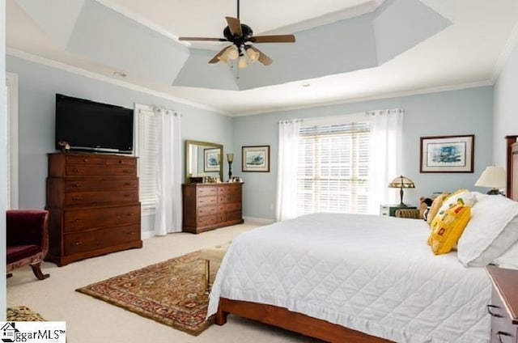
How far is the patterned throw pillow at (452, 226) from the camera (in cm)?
191.0
